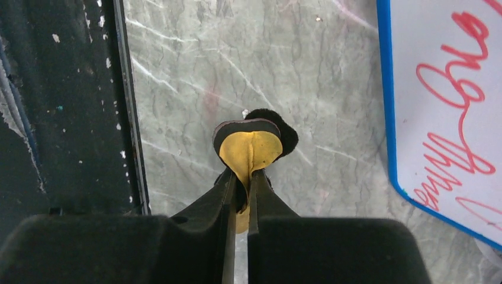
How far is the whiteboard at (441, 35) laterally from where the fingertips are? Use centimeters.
Right by 7.8 centimeters

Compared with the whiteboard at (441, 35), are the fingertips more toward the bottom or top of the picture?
Bottom

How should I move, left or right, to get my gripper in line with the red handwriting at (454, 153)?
Right

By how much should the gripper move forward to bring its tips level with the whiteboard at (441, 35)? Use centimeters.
1.4 centimeters

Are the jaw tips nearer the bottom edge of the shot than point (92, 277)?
No

